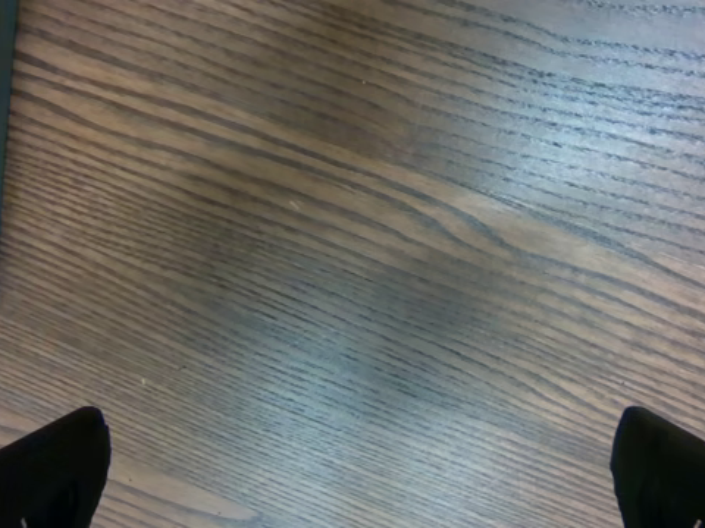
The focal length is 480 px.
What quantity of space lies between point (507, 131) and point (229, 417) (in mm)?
152

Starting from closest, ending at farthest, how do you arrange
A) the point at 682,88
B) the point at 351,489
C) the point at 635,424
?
1. the point at 635,424
2. the point at 682,88
3. the point at 351,489

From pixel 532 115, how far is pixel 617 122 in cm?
2.6

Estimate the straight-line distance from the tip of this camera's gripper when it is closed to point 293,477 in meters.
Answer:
0.121

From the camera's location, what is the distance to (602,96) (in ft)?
0.473

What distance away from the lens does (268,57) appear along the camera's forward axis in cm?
15.6

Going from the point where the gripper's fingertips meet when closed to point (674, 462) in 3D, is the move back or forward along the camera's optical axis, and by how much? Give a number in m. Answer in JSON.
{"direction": "back", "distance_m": 0.024}

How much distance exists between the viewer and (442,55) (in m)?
0.148

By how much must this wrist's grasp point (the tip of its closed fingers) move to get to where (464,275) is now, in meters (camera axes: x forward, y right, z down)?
(0.070, 0.040, -0.030)

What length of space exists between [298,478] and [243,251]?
99 mm

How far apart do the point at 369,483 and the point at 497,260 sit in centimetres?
10.5

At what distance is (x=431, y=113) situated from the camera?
0.153 m

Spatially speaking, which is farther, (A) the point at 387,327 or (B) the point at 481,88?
(A) the point at 387,327

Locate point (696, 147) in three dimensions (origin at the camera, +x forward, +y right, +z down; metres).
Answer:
(0.144, 0.105, -0.036)

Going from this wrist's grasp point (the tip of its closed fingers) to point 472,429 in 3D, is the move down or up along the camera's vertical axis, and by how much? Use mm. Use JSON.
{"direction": "down", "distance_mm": 29}

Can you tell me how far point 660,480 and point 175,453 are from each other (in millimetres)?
188

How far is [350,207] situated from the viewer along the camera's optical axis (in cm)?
16.5

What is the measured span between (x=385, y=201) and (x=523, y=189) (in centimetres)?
4.5

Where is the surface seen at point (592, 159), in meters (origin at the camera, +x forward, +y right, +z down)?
(0.149, 0.076, -0.033)

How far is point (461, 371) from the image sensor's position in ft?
0.575

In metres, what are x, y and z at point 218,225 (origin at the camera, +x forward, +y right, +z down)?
(0.174, -0.049, -0.014)

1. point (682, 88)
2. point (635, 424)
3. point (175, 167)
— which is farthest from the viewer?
point (175, 167)

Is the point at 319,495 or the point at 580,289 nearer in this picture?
the point at 580,289

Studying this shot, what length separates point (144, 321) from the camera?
0.190m

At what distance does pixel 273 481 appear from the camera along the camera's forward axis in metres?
0.201

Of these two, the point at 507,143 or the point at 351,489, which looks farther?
the point at 351,489

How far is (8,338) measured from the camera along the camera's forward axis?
202 mm
